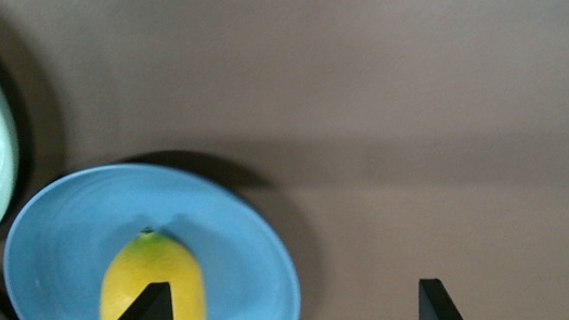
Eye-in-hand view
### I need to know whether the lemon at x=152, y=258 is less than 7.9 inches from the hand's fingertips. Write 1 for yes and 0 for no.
1

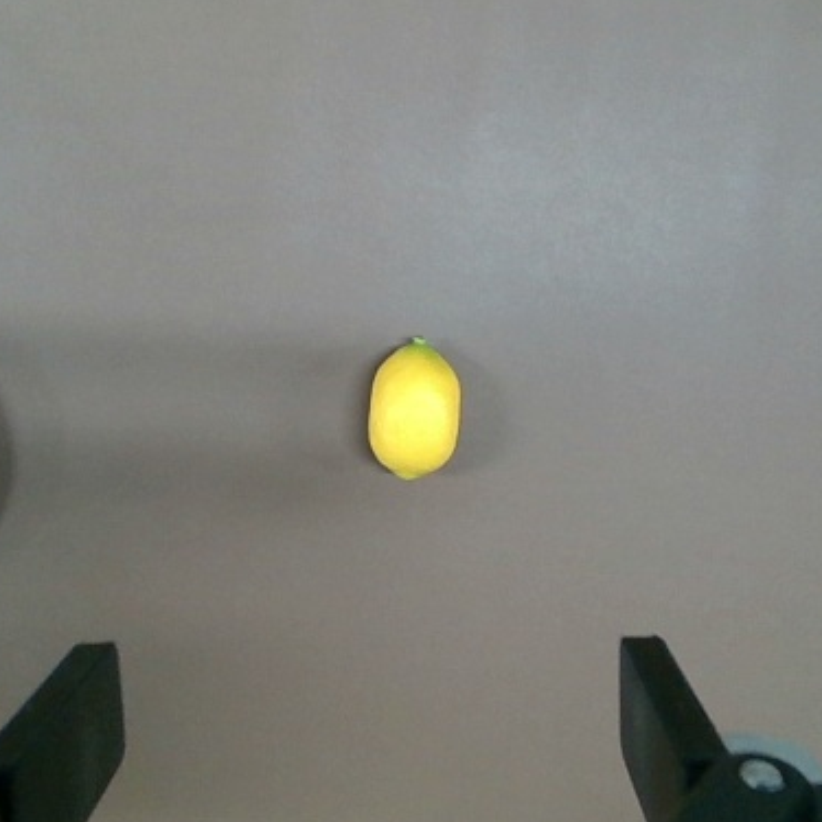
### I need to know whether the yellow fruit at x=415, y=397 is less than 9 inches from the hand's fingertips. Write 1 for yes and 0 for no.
0

